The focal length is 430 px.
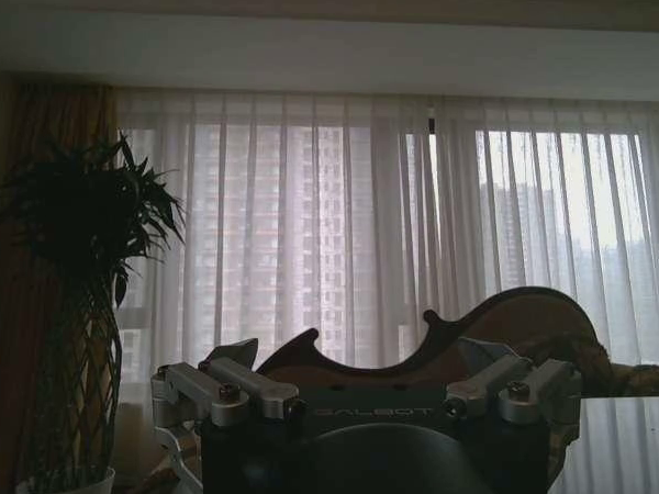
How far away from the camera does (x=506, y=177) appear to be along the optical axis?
2.751 m

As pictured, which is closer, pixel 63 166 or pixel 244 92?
pixel 63 166

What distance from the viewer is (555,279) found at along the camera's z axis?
104.34 inches

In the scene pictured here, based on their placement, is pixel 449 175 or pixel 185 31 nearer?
pixel 185 31

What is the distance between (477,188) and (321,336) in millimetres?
1347

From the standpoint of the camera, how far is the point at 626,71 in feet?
7.591

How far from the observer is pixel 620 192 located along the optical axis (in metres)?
2.768

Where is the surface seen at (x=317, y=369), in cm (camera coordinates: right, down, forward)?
(-4.9, 53.3, 189.2)

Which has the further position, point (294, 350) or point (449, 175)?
point (449, 175)

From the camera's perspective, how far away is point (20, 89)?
8.055 feet

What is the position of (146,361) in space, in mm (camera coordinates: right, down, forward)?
(-1029, 646, 2451)

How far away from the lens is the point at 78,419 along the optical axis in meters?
1.785

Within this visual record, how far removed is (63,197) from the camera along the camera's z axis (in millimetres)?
1700

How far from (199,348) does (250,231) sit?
72.7 cm

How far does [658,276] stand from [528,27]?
1838mm

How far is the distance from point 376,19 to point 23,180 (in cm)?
158.7

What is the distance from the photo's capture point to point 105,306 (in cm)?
178.9

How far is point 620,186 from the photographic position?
2775mm

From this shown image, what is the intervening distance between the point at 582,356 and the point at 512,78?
156.9cm

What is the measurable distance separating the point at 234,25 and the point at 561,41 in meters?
1.534

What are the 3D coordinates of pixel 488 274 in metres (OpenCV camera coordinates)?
(0.977, 0.170, 2.642)
